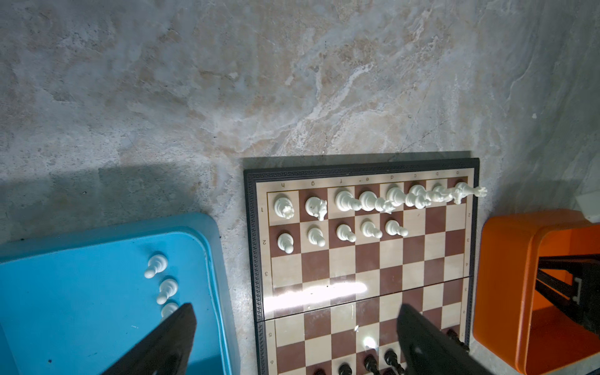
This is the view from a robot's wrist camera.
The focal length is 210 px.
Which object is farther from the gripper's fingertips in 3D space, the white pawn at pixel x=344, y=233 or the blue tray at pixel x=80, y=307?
the blue tray
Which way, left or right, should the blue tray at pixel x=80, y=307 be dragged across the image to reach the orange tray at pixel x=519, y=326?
right
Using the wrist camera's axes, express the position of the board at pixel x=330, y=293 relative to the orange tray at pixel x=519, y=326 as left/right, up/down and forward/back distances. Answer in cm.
left: 23.8 cm, up: 4.9 cm and back: 2.5 cm
